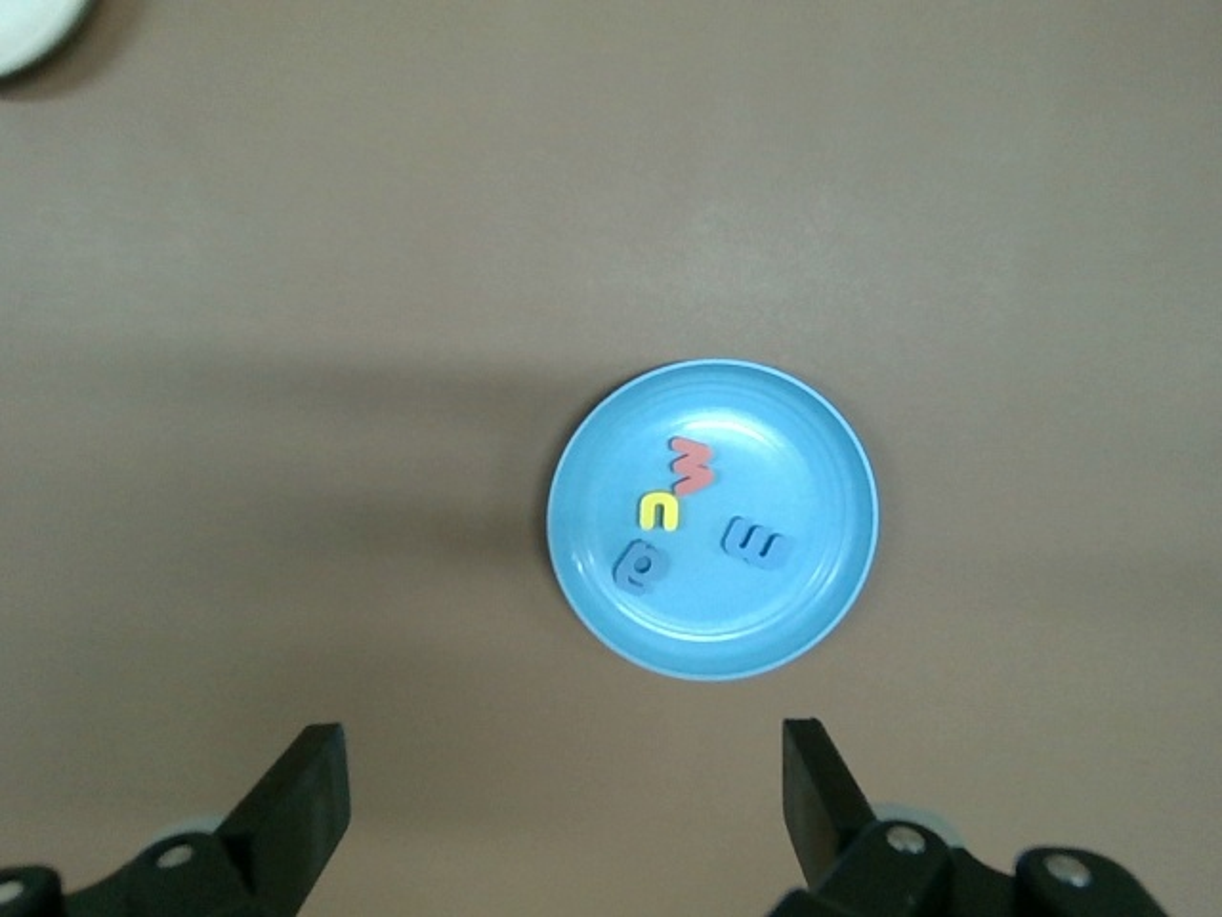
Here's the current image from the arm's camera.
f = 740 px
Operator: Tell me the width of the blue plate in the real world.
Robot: Maybe 7.7 inches.
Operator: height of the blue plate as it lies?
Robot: It stands 0.7 inches high.
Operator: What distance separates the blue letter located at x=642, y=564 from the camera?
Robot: That's 18.3 inches.
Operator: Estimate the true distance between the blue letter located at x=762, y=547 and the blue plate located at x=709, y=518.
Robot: It's about 1.5 inches.
